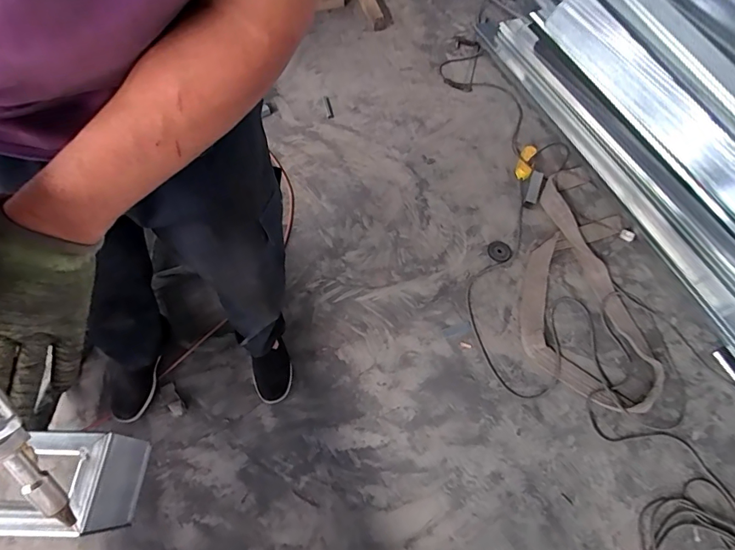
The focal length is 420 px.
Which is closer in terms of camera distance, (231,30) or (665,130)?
(231,30)

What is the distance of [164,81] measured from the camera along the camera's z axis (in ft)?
1.030

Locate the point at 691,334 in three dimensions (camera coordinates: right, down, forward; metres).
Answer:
(1.027, 0.190, 1.324)

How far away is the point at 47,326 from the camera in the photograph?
360mm

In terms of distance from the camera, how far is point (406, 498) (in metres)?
1.105

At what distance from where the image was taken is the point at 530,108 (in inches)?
68.68

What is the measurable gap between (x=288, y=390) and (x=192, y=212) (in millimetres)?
756

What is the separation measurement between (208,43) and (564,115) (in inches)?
64.01

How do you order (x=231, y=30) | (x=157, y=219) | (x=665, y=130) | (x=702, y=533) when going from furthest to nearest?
(x=665, y=130) > (x=702, y=533) > (x=157, y=219) > (x=231, y=30)

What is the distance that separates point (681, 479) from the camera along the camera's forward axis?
113.9cm

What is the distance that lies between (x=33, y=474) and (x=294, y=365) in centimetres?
94.3

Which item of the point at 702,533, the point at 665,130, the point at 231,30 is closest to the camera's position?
the point at 231,30

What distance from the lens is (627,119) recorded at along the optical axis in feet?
5.105

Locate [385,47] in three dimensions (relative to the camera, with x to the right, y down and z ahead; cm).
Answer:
(8.1, -103.8, 191.0)

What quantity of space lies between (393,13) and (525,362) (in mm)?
1681

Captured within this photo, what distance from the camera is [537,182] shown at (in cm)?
155.4

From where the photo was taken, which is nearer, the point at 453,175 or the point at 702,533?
the point at 702,533

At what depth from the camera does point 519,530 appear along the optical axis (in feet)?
3.536

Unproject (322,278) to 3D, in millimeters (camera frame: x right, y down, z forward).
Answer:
(-148, 10, 1382)

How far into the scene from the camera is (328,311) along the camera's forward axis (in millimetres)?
1335

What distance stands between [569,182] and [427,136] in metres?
0.576

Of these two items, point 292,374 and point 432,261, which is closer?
point 292,374

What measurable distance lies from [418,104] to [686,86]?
0.910m
